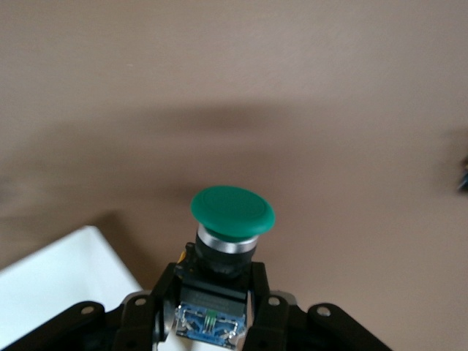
how wide the green button at (232, 212) is?
=> 1.5 in
Guess how far the green button at (232, 212) is from the lens.
=> 5.3 in
